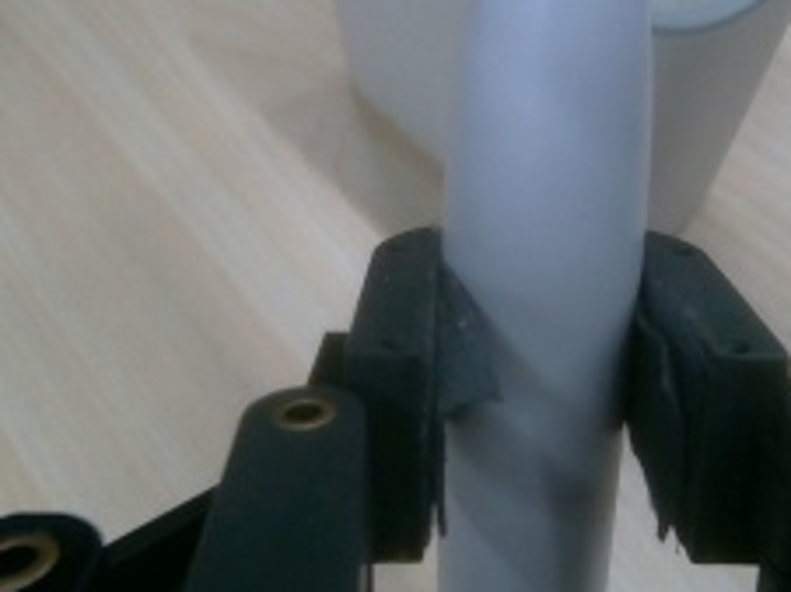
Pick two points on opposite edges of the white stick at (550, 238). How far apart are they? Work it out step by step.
Actual size ~ 2.3 cm
Edge pixels: (442, 232), (641, 244)
Apparent size = sqrt((641 - 442)**2 + (244 - 232)**2) = 199 px
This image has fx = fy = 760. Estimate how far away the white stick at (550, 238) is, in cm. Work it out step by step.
Depth = focal length * actual size / apparent size = 760 * 2.3 / 199 = 8.8 cm
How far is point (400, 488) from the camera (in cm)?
7.2
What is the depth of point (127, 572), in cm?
6.2
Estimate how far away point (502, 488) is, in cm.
9.1
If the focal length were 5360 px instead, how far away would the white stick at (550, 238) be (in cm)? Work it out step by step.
Depth = focal length * actual size / apparent size = 5360 * 2.3 / 199 = 61.9 cm
